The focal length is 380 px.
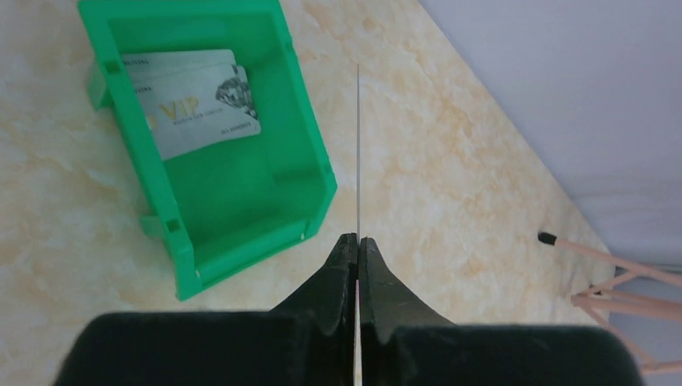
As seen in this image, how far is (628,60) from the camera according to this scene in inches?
16.91

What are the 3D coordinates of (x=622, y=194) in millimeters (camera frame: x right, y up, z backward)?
(512, -3, -665)

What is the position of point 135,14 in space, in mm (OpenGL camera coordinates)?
(-111, 97, -211)

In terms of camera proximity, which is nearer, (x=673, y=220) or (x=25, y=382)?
(x=25, y=382)

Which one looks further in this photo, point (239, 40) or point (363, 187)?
point (363, 187)

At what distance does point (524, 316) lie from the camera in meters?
0.597

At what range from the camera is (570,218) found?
28.33 inches

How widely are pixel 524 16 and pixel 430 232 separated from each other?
10.98 inches

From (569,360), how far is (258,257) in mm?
276

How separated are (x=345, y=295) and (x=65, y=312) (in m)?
0.246

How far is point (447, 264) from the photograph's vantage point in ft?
1.587

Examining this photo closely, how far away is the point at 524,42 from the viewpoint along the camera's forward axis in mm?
469

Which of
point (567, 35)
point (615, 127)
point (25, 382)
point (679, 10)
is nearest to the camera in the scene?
point (25, 382)

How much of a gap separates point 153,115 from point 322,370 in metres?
0.263

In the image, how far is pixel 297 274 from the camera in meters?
0.351

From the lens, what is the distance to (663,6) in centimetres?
36.4

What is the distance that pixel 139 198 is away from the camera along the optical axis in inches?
10.92

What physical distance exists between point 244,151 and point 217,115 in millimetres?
39

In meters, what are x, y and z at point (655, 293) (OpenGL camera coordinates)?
(0.710, -0.227, -0.818)

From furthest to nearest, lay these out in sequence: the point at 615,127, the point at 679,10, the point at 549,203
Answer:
the point at 549,203
the point at 615,127
the point at 679,10

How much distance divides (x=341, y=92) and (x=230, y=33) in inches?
5.65

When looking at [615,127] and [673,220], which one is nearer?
[615,127]

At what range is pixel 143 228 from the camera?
0.891 ft
